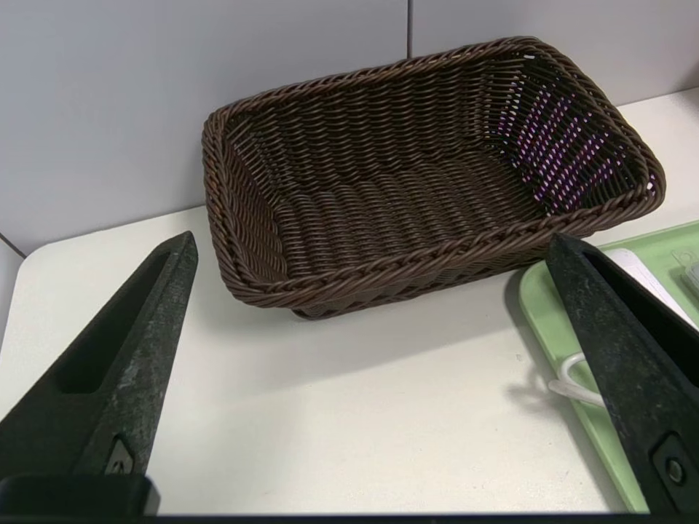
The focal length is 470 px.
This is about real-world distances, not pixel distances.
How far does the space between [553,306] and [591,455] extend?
0.107m

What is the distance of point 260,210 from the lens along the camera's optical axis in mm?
401

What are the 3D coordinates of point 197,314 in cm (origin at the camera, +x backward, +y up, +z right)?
(-39.1, -4.4, -12.8)

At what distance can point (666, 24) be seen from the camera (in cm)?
42.9

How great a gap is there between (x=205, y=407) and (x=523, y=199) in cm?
31.6

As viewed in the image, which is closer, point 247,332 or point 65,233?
point 247,332

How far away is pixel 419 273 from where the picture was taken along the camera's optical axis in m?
0.285

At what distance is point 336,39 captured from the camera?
1.196 ft

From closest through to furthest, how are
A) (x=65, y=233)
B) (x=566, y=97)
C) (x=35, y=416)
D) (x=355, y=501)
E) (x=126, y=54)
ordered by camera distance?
(x=35, y=416) → (x=355, y=501) → (x=126, y=54) → (x=566, y=97) → (x=65, y=233)

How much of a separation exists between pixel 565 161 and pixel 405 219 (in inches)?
5.39

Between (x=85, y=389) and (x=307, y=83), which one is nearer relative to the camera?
(x=85, y=389)

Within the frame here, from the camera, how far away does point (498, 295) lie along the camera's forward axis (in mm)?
379

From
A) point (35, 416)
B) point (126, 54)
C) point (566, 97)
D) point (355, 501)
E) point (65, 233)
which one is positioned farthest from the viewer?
point (65, 233)

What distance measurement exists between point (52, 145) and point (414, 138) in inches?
12.30

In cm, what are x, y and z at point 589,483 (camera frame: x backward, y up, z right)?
(-29.8, -13.8, 14.9)

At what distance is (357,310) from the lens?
37.9 cm

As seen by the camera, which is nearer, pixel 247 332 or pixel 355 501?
pixel 355 501

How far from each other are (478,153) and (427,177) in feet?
0.191

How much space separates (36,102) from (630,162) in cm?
43.2

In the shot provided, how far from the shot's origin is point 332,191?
447 millimetres

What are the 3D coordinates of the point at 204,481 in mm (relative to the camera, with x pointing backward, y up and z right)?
(-316, -150, -99)

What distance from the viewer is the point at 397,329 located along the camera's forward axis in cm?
36.9

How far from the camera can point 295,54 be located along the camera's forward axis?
0.366m
